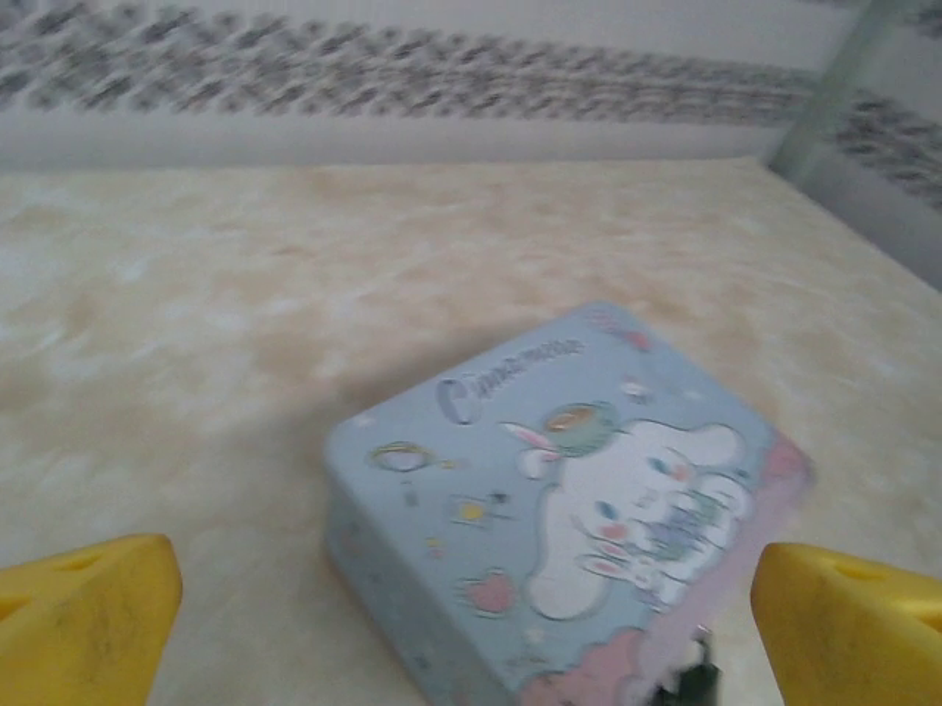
What horizontal-and-vertical displacement aligns the gripper with the padlock at pixel (692, 678)?
9 cm right and 13 cm down
If the jaws kept going straight ahead, would they pass within 4 cm of the tin at pixel (574, 500)?
No
How far is the padlock at pixel (692, 678) beyond where the jaws currently end, along the gripper axis?
7 cm
Robot self-check: advance 17 cm in gripper direction; still short of the tin at pixel (574, 500)?
No
